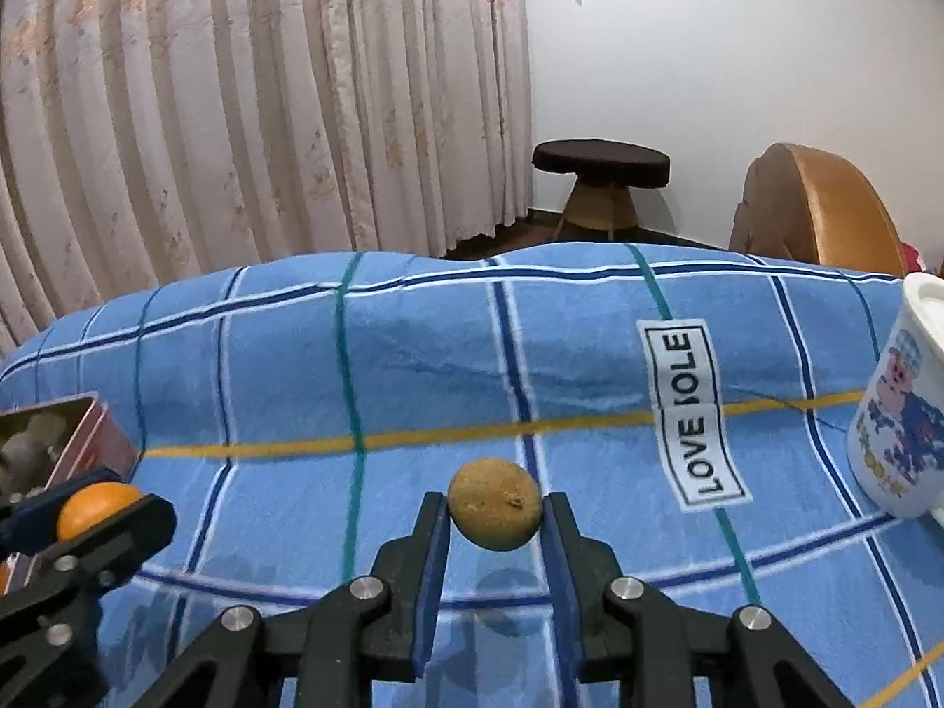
**Question:** the small brown kiwi-like fruit at (x=492, y=495) how wide
**Answer:** 1.0 inches

**Question:** For my depth test, please say which of the small brown kiwi-like fruit at (x=492, y=495) and the stool at (x=605, y=166) is the farther object.
**Answer:** the stool

